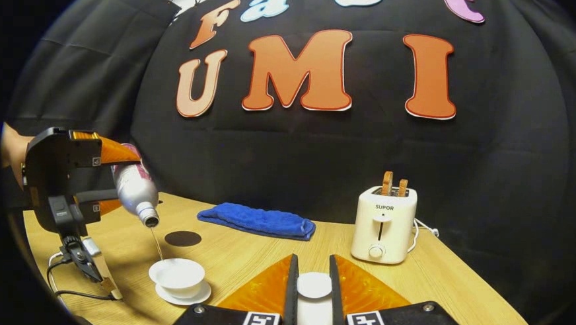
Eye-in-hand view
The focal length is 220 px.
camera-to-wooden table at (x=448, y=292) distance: 8.2 inches.
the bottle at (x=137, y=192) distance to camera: 9.5 inches.
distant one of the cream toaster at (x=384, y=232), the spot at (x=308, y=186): The spot at (x=308, y=186).
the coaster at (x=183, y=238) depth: 18.6 inches.
